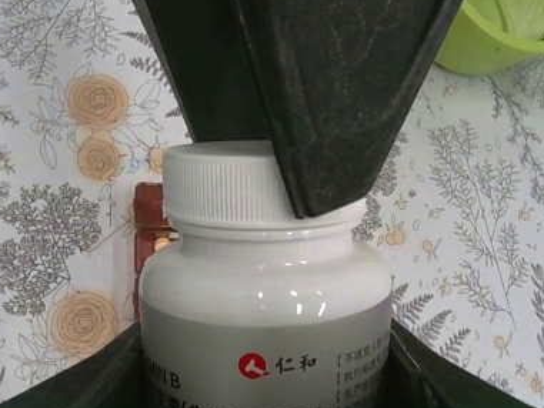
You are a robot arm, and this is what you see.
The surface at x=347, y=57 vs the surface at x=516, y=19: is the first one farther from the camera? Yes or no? No
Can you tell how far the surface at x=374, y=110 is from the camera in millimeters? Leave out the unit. 89
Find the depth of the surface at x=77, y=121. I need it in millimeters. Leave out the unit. 367
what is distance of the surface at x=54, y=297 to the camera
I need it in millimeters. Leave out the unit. 329
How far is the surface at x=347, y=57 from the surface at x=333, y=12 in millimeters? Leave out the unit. 7
